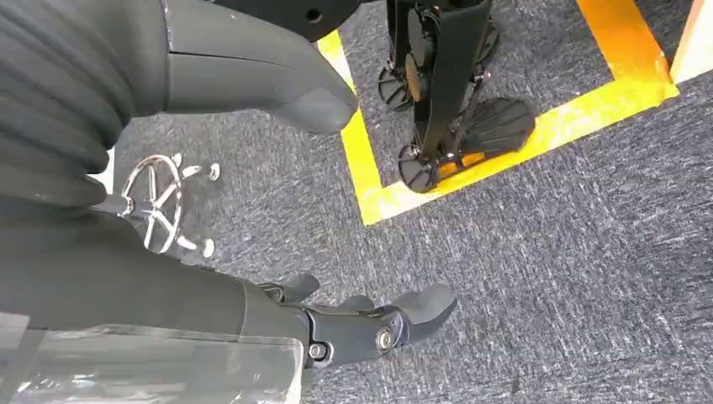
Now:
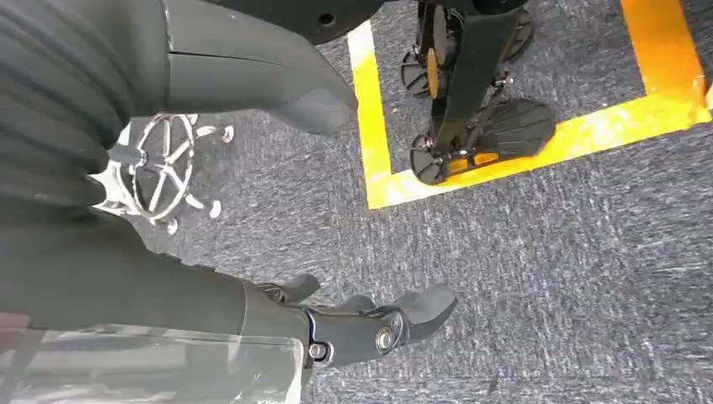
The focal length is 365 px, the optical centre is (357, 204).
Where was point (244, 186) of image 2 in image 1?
[235, 221]
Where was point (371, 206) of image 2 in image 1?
[366, 223]
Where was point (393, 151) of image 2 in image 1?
[381, 166]
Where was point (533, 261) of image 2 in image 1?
[534, 252]
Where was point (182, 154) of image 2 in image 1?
[169, 196]
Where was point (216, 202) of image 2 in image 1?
[208, 241]
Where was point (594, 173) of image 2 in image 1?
[579, 159]
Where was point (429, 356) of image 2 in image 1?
[445, 365]
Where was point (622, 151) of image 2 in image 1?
[602, 134]
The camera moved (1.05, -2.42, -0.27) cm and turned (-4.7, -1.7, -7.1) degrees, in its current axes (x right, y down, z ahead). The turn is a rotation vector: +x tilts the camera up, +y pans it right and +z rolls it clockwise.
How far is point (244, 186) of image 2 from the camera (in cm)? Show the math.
Same point in image 1: (235, 221)
Lens distortion: small
With the camera's turn undone = (235, 221) rotated by (4.7, 1.7, 7.1) degrees = (247, 177)
Shift in y = 177 - 186 = -9 px, too small to triangulate
Estimated depth: about 93.1 cm
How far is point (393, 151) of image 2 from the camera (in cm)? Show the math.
Same point in image 1: (381, 166)
Lens distortion: small
With the camera's turn undone = (381, 166) rotated by (4.7, 1.7, 7.1) degrees = (399, 139)
Shift in y = 139 - 151 = -12 px
Pixels from centre = 139 - 204 = -65 px
Depth = (focal length * move down - pixels from centre * move ahead) / shift = (365 * (-2.42) - (-65) * (-0.27)) / (-12) = (-883.3 - 17.55) / (-12) = -900.85 / (-12) = 75.1 cm
